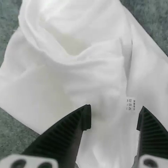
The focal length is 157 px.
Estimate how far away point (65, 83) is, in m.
0.137
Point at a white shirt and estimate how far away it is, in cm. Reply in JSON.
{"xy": [73, 70], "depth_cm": 12.8}
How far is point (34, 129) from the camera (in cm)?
15.5
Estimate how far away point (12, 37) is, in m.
0.129
